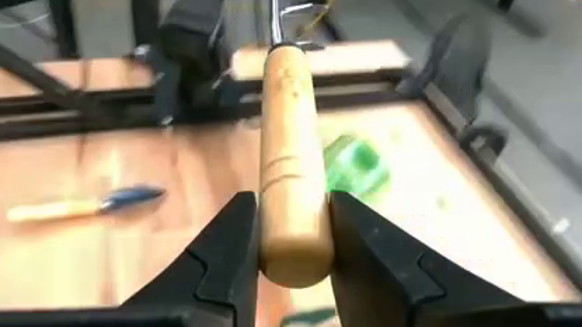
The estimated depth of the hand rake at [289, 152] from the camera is 11.3 centimeters.
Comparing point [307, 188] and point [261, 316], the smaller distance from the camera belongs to point [307, 188].
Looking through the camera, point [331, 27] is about 275.0 centimeters away.
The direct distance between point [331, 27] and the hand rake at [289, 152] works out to 277.4 centimeters.
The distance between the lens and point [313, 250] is 9.2 centimeters.
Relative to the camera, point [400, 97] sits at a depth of 76.9 centimeters.
